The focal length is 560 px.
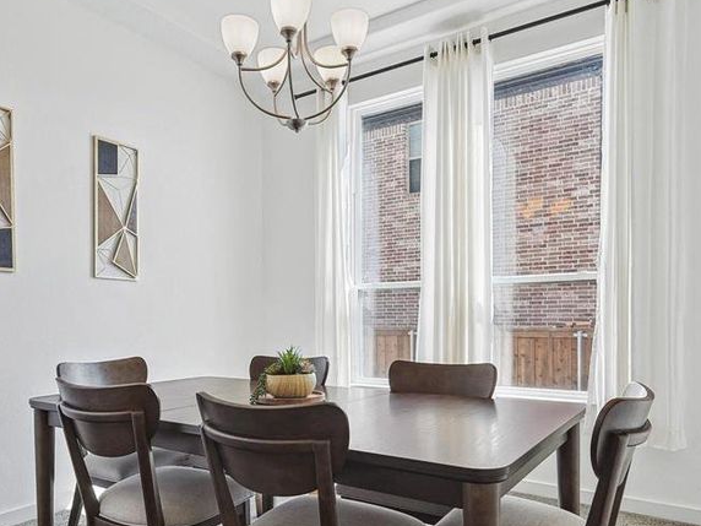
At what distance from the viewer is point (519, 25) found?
354 centimetres

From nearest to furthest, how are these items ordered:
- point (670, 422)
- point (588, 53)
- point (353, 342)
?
1. point (670, 422)
2. point (588, 53)
3. point (353, 342)

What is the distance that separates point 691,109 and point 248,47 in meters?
2.27

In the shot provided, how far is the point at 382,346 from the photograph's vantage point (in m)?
4.11

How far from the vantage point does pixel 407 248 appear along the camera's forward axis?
4047 millimetres

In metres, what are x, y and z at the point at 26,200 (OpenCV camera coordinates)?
(-1.77, -0.34, 3.04)

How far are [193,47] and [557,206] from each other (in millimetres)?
2650

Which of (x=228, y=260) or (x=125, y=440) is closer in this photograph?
(x=125, y=440)

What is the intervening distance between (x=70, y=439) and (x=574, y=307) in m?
2.72

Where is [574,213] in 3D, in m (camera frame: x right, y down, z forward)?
(1.31, -0.28, 3.37)

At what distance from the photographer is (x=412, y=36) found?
3853mm

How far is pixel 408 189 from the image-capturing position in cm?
408

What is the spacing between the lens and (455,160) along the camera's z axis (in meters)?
3.60

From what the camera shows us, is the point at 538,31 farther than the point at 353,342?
No

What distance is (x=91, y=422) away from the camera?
1723 mm

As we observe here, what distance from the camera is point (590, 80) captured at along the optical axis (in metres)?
3.39

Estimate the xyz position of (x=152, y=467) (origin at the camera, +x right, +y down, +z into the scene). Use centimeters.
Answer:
(-60, 62, 167)

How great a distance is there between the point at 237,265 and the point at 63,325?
1535 millimetres

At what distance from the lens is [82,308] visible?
3.30 m

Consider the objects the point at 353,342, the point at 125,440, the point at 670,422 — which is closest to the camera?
the point at 125,440

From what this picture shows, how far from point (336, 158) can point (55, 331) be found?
221 centimetres

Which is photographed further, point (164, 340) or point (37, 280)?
point (164, 340)

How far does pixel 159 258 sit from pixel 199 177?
718mm
